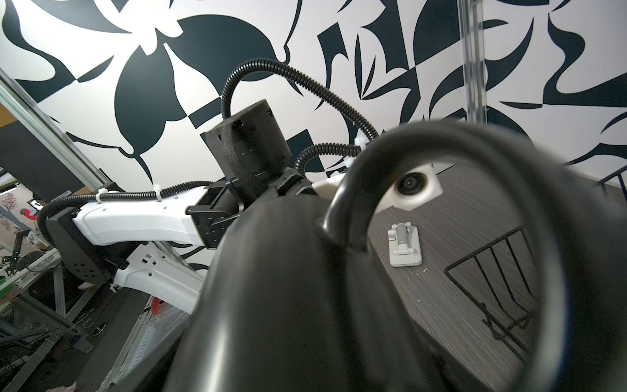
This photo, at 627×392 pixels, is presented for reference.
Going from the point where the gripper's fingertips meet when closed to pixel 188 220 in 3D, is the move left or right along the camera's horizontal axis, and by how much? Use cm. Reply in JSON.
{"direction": "left", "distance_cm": 12.9}

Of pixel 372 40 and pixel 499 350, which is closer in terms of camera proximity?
pixel 499 350

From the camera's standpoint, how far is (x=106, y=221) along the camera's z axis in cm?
30.2

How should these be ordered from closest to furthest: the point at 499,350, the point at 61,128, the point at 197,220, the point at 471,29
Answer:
the point at 197,220 → the point at 499,350 → the point at 61,128 → the point at 471,29

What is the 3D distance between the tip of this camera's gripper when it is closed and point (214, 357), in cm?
4.9

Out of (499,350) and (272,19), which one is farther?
(272,19)

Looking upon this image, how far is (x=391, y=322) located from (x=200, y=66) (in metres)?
0.612

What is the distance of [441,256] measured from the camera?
18.33 inches

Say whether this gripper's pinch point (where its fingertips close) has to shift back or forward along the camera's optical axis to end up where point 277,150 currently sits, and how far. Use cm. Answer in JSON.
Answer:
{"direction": "forward", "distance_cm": 12.0}

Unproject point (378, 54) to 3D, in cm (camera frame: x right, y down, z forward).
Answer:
(20.4, -34.7, 56.6)

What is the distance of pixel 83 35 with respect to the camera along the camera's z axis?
0.459m

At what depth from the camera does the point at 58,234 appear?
305mm

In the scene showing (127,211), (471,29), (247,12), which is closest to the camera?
(127,211)

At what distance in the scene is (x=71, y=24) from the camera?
0.449 meters

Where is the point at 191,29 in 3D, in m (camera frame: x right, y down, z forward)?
(-0.237, -0.348, 0.484)

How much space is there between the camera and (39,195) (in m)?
0.587

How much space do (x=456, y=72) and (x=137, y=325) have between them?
50.09 inches

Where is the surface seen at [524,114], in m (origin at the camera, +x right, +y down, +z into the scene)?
(0.561, -0.195, 0.544)

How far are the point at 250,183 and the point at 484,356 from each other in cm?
40.8

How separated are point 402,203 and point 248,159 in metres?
0.137

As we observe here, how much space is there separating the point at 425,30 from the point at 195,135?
2.116 ft

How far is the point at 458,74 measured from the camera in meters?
0.617

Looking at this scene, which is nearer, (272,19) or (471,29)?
(272,19)

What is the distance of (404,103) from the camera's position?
0.629 metres

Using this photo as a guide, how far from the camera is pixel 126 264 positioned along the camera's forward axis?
14.07 inches

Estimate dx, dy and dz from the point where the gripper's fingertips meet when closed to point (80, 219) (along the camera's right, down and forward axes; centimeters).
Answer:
(-30.6, -2.3, 21.2)

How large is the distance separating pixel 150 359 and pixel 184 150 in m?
0.607
